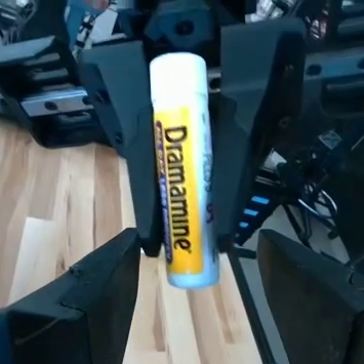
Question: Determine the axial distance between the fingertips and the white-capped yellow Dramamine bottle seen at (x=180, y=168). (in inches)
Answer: Looks like 0.2 inches.

